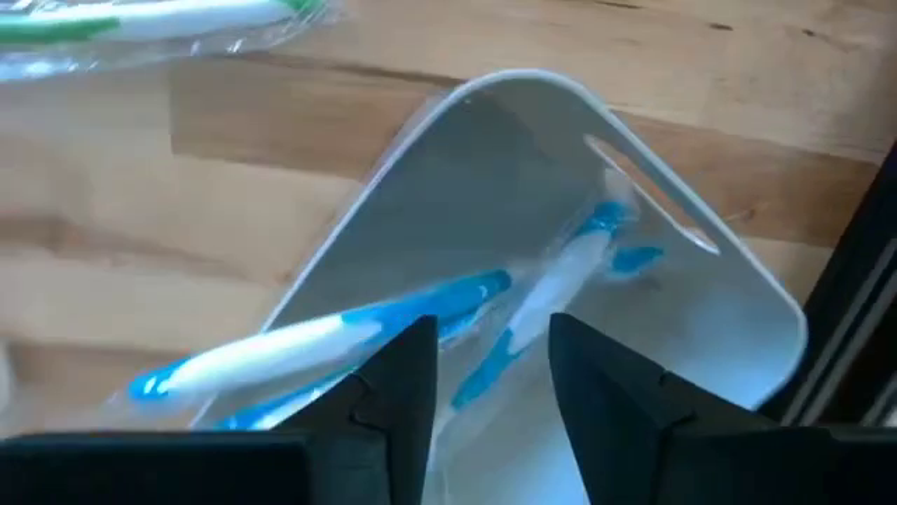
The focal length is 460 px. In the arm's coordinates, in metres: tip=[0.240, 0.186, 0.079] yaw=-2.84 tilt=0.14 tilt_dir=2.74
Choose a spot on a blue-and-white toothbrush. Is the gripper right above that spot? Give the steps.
Blue-and-white toothbrush: pixel (316, 342)
Going straight down, the gripper lands at: (461, 204)
Offset right in the picture ≈ -0.051 m
Offset up in the picture ≈ -0.023 m
Picture right, in the arm's axes = (cos(yaw), sin(yaw)) = (cos(-2.84), sin(-2.84)) = (-0.955, -0.297)
Picture up, in the arm's axes = (-sin(yaw), cos(yaw)) = (0.297, -0.955)
Move = offset right * picture right + offset up * picture up = -0.051 * (-0.955, -0.297) + (-0.023) * (0.297, -0.955) = (0.042, 0.037) m
Target = tip + move = (0.240, 0.186) + (0.042, 0.037) = (0.282, 0.223) m
Length of the move = sqrt(0.042^2 + 0.037^2) = 0.056 m
Lined up (within 0.02 m)? 0.056 >= 0.02, so no
